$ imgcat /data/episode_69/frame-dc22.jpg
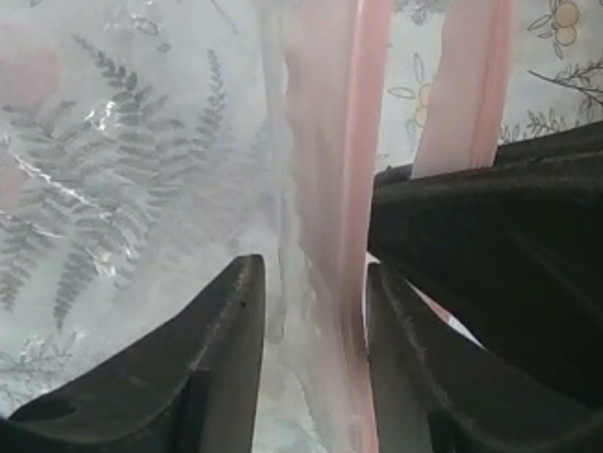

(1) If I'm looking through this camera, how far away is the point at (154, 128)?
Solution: That's 10 inches.
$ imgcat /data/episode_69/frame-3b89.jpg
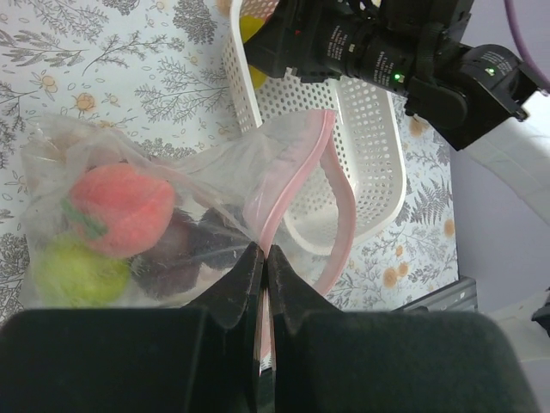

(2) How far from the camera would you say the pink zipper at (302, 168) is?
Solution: 6 inches.
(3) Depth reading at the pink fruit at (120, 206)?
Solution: Depth: 10 inches.
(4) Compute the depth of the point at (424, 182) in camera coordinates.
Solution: Looks like 27 inches.
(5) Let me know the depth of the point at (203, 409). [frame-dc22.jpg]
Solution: Roughly 3 inches.
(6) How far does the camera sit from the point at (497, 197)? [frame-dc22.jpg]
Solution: Around 5 inches.
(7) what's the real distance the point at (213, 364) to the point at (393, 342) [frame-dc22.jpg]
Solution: Around 1 inch, point to point.
